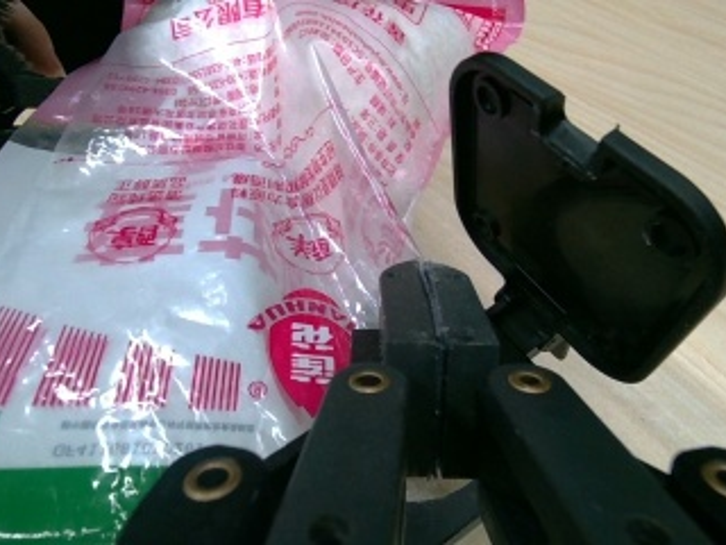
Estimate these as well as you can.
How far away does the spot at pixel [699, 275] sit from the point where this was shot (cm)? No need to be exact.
8 cm
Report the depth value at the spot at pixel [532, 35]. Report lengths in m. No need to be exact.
0.35 m
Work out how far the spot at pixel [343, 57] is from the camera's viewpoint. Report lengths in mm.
149 mm
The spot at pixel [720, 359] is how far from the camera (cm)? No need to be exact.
21 cm
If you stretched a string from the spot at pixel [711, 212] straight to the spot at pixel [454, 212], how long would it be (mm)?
209 mm
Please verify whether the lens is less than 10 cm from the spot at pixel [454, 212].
Nope
